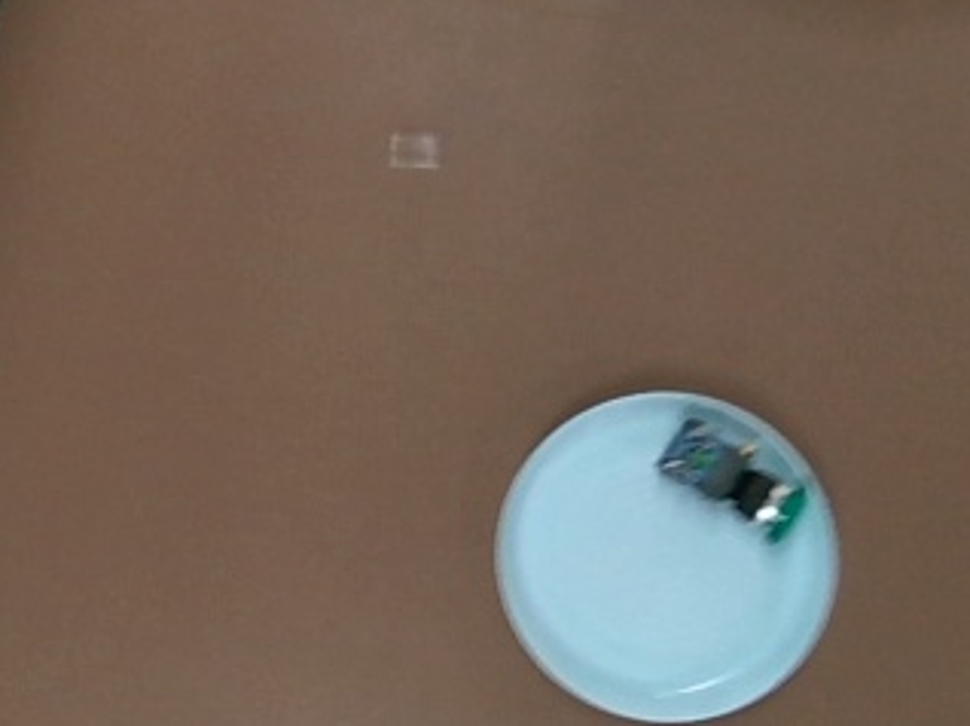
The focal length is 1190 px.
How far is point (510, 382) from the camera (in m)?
0.70
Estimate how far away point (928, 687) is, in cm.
65.4
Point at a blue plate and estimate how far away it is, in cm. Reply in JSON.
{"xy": [648, 593], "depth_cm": 67.7}
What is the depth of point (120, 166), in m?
0.74
